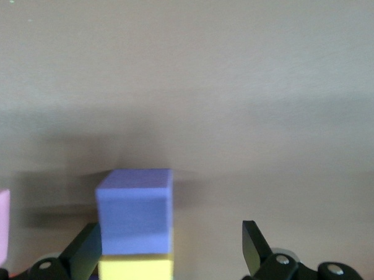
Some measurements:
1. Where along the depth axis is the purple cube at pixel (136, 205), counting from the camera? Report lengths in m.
0.196
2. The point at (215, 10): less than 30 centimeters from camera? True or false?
true
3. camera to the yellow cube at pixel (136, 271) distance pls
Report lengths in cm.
20.2
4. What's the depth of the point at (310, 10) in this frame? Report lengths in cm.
23.9
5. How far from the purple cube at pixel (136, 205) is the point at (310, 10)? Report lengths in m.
0.253
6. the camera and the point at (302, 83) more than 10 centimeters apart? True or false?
true
